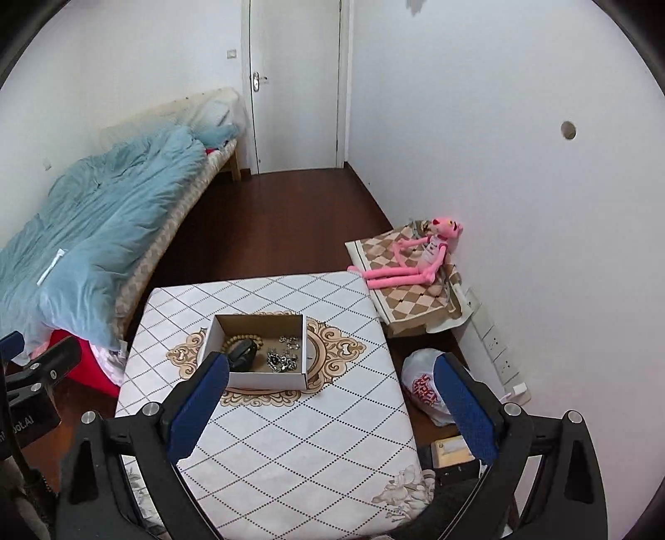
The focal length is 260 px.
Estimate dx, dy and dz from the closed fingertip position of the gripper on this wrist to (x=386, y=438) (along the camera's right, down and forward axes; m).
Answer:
(0.093, 0.224, 0.236)

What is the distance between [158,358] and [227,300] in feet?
0.723

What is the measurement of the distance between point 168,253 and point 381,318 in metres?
1.409

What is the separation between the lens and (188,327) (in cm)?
51.5

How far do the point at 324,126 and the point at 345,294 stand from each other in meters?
2.170

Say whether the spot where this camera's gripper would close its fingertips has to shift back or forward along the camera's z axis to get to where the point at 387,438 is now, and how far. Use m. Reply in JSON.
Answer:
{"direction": "forward", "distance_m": 0.236}

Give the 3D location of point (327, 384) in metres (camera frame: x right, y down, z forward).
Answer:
(-0.006, 0.186, 0.441)

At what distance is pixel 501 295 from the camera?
0.653 m

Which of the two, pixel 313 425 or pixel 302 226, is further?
pixel 302 226

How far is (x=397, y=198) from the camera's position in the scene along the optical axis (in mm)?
1377

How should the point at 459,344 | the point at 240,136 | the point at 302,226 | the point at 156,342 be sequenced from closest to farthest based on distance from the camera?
the point at 156,342, the point at 459,344, the point at 302,226, the point at 240,136

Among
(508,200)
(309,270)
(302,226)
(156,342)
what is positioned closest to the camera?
(156,342)

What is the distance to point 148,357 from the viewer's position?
17.62 inches

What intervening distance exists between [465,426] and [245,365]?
1.408ft

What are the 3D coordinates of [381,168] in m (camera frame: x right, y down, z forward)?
(0.335, -0.748, 1.540)

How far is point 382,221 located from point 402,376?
1.106 m

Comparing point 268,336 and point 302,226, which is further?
point 302,226

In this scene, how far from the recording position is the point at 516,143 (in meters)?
0.476

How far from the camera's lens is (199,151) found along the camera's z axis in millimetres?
1251

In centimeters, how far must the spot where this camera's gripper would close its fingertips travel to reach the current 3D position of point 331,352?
37.5

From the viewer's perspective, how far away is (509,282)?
24.32 inches

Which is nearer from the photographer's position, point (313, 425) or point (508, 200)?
point (313, 425)

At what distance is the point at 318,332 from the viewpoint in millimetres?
524

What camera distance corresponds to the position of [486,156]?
614 mm

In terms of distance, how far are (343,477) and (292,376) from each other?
0.621 feet

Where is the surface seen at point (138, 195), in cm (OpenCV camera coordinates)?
(-77.1, -35.1, 76.9)

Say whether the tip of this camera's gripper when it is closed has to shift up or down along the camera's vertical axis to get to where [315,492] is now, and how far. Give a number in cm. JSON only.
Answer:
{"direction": "down", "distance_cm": 28.7}
